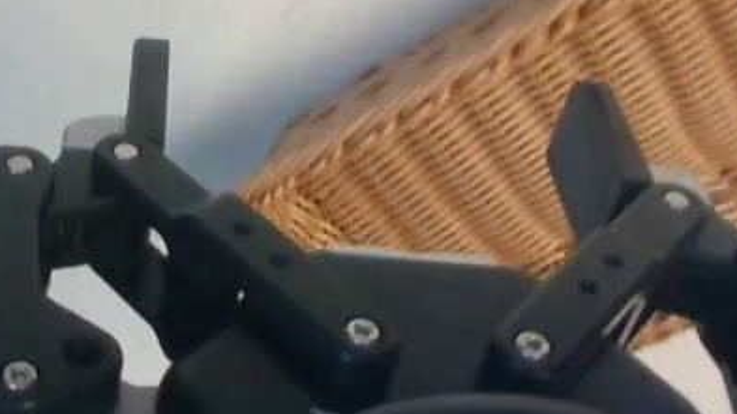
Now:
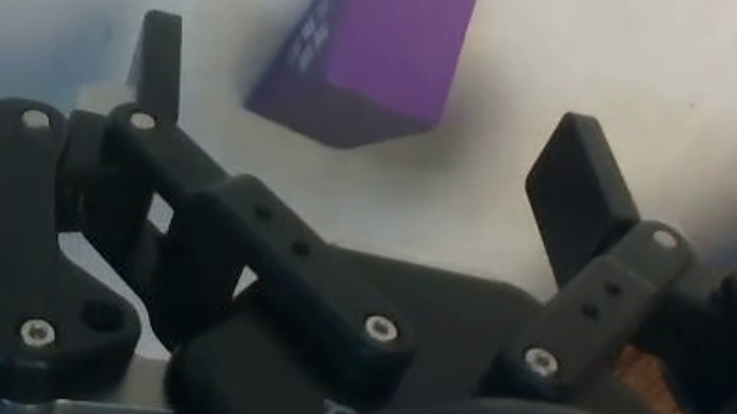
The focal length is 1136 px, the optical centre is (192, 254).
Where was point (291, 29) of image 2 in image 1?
out of view
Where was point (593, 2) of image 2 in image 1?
out of view
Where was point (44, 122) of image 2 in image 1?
moved
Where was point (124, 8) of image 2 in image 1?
out of view
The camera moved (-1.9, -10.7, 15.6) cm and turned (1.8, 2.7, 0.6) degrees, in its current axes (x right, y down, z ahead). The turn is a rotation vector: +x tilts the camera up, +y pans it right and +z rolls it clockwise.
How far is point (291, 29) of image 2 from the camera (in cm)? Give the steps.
Match in image 1: out of view, so can't triangulate
Estimated depth ≈ 26.1 cm
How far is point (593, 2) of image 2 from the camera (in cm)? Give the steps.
Match in image 1: out of view, so can't triangulate
Estimated depth ≈ 25.8 cm
